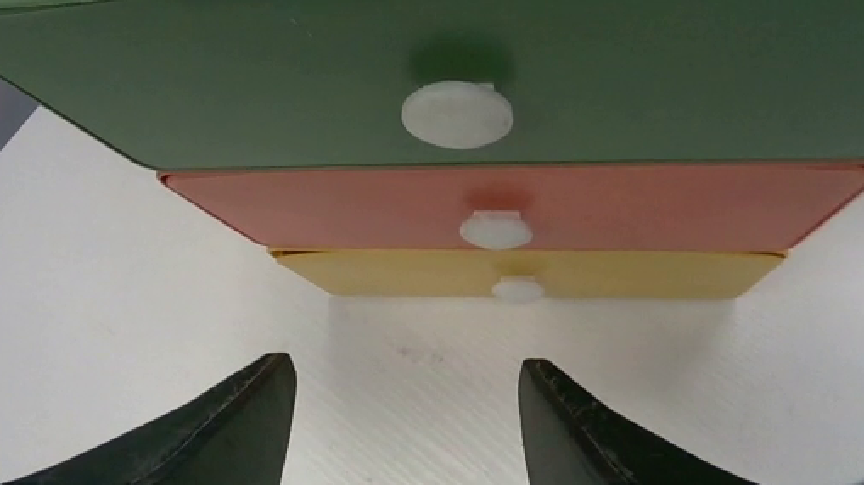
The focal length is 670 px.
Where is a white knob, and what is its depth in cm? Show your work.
Location: (445, 114)
Edges: (401, 115), (511, 115)
Size in pixels = 511 − 401 = 110 px
Real size ≈ 2.1 cm
Depth = focal length × real size ÷ size in pixels = 670 × 2.1 ÷ 110 = 12.8 cm
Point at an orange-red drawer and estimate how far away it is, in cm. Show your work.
Location: (652, 207)
Edges: (213, 214), (843, 206)
Size in pixels = √((843 − 213)² + (214 − 206)²) = 630 px
Real size ≈ 18.2 cm
Depth = focal length × real size ÷ size in pixels = 670 × 18.2 ÷ 630 = 19.4 cm
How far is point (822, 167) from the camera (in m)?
0.15
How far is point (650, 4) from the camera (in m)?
0.10
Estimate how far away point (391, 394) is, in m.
0.31
